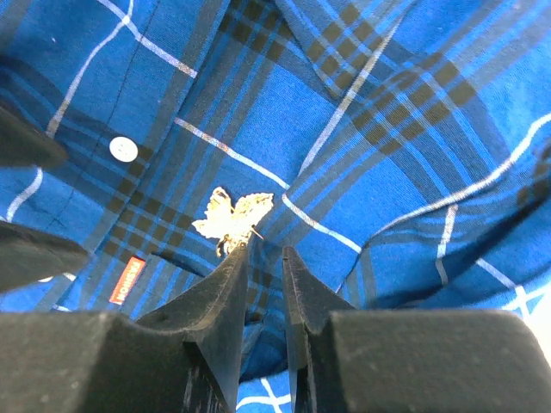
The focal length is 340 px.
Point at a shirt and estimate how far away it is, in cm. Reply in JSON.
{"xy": [389, 120], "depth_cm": 13.2}
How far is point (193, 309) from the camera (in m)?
0.079
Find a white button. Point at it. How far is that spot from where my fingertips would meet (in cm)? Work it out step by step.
Where the fingertips would meet: at (264, 253), depth ≈ 14.9 cm
White button: at (123, 148), depth ≈ 16.1 cm
Ahead = object depth − fingertip depth = 16.1 − 14.9 = 1.2 cm
Right of the fingertips ≈ -6.8 cm
Down from the fingertips ≈ -4.8 cm
Distance = √(ahead² + right² + down²) = √(1.2² + (-6.8)² + (-4.8)²) = 8.4 cm
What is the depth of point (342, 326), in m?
0.039
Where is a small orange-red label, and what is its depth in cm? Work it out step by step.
Position in the image: (136, 264)
Edges: (114, 302), (138, 259)
Apparent size = √((138 − 114)² + (302 − 259)²) = 49 px
Real size ≈ 2.6 cm
Depth = focal length × real size / apparent size = 340 × 2.6 / 49 = 18.0 cm
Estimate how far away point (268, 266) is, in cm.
17.3
